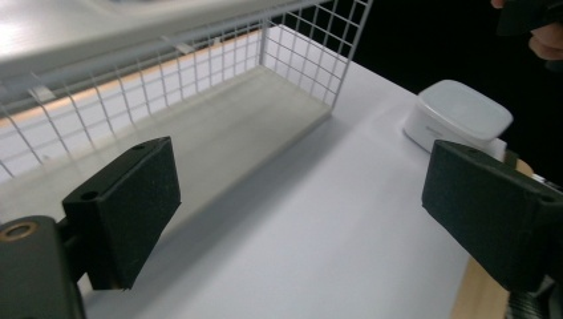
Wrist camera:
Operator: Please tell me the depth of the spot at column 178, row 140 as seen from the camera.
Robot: 35.0 centimetres
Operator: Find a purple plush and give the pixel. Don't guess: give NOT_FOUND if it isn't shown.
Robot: NOT_FOUND
